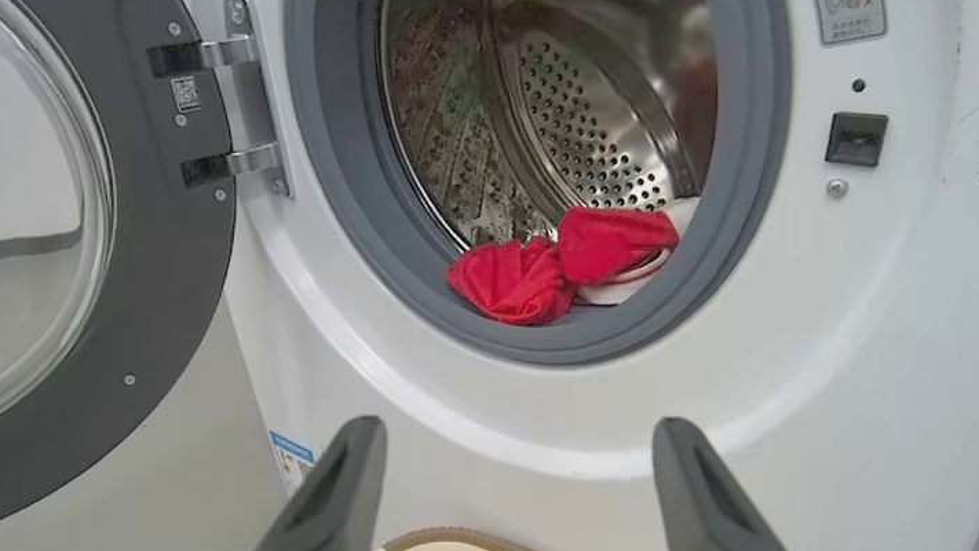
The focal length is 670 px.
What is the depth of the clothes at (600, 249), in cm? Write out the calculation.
Actual span ≈ 14.7 cm
Endpoints: (469, 301), (671, 222)
Apparent span = √((671 - 469)² + (301 - 222)²) = 217 px
Depth = focal length × actual span / apparent span = 670 × 14.7 / 217 = 45.4 cm
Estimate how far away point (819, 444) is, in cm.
34.3
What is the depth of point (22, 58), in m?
0.369
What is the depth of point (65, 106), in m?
0.392
